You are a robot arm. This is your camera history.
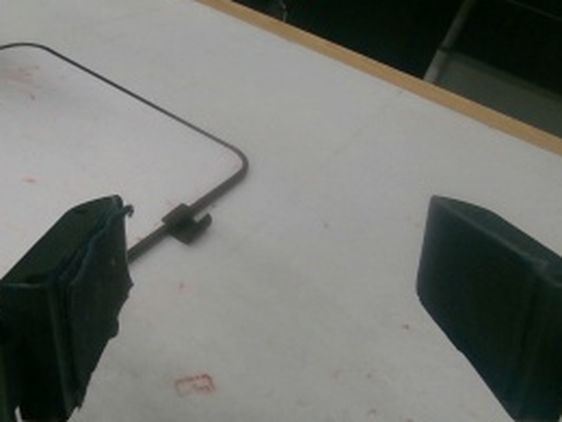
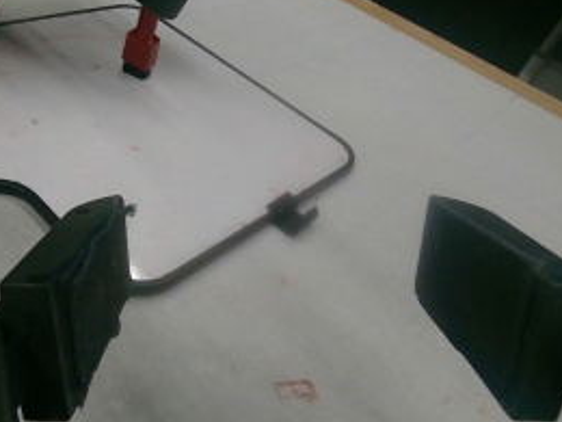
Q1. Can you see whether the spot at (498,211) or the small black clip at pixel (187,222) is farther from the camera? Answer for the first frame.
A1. spot at (498,211)

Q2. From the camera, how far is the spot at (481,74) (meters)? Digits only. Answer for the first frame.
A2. 1.587

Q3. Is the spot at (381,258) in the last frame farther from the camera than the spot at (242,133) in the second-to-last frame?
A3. no

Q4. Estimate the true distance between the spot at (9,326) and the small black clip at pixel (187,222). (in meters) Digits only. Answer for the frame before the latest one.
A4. 0.162

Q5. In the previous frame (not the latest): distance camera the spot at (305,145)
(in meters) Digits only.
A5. 0.317

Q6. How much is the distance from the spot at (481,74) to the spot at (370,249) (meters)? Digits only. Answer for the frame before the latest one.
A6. 1.534

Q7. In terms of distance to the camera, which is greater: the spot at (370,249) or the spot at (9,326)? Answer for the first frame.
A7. spot at (370,249)

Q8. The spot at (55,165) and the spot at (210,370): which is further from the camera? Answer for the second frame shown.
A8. spot at (55,165)

